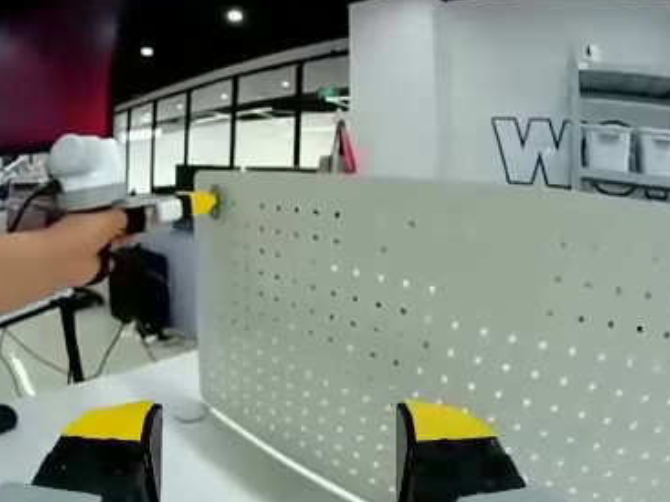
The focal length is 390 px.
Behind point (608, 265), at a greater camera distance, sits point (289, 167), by 383.5 cm.
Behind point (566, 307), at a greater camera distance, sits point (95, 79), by 27.1 cm.
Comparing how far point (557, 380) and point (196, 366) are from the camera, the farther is point (196, 366).
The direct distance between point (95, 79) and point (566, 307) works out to 72.6 cm.
